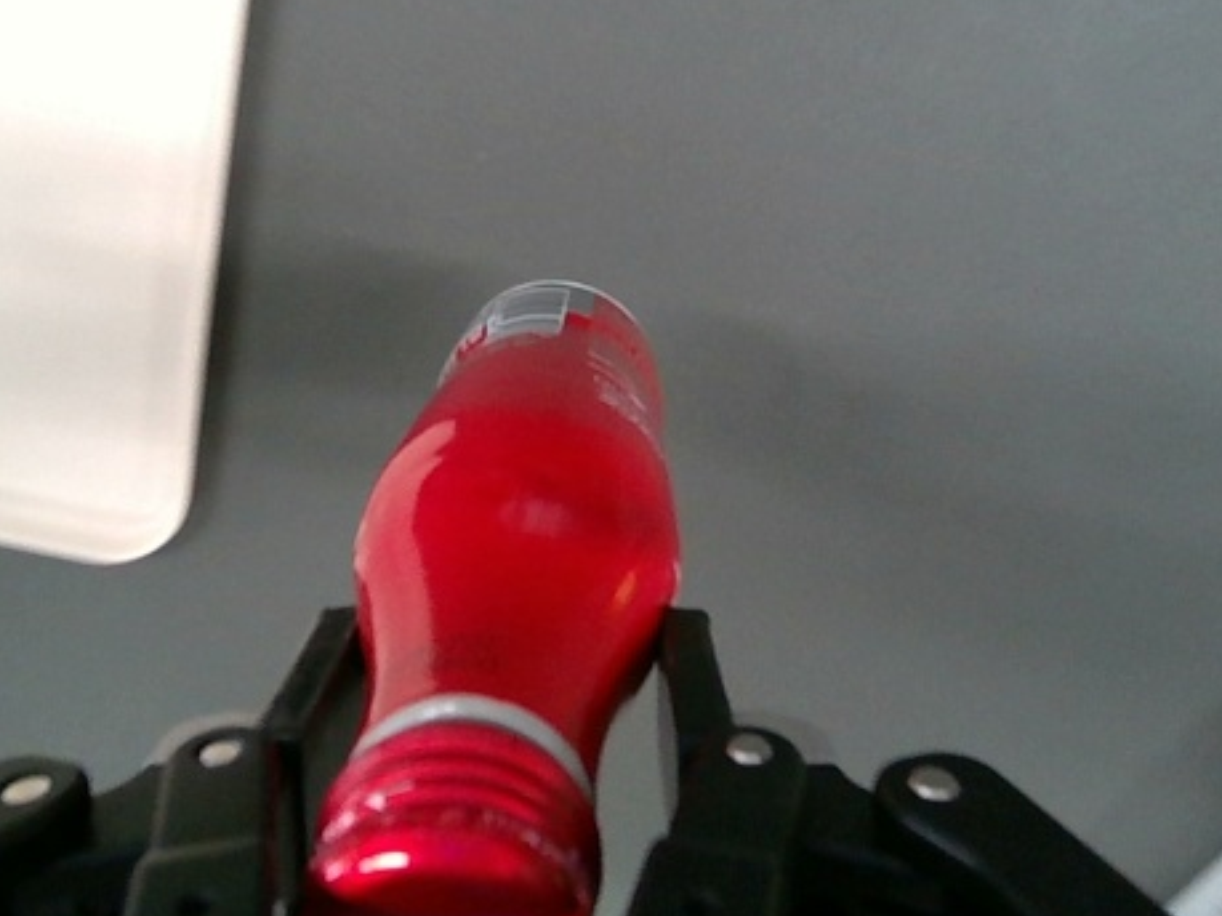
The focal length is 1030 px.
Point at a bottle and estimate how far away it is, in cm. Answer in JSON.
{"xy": [517, 549], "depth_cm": 14.0}
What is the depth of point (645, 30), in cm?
36.3
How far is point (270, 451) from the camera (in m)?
0.41
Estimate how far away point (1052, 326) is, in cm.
39.3
